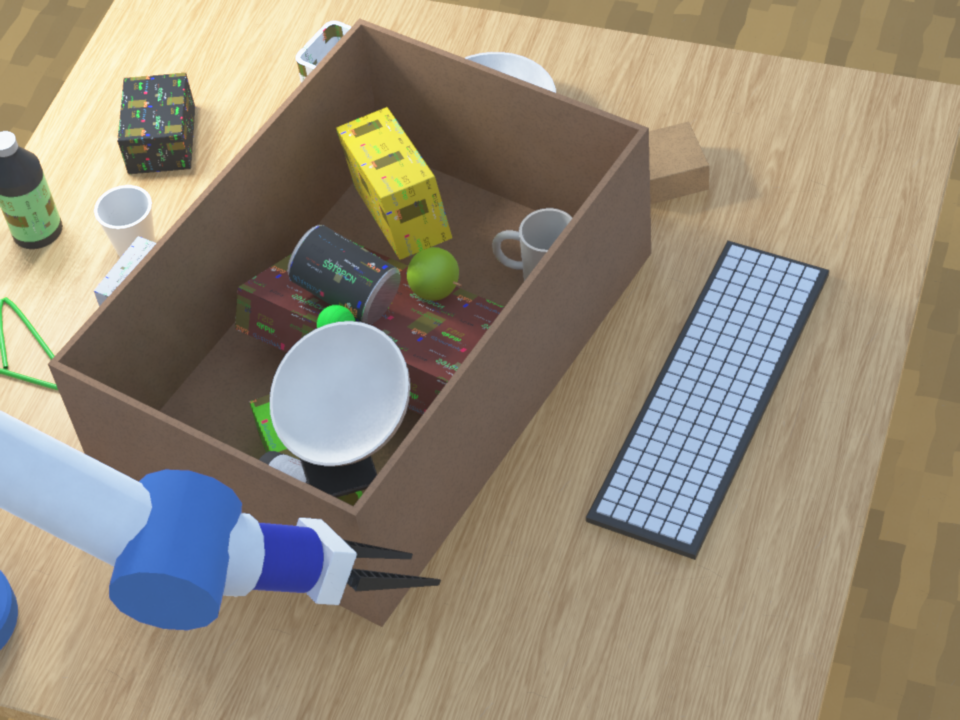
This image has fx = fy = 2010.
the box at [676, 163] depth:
2.49 metres
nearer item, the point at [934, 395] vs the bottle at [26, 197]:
the bottle at [26, 197]
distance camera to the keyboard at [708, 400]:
2.30 metres
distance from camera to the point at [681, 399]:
2.30 metres
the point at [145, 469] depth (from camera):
2.21 metres
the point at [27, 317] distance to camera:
2.48 metres
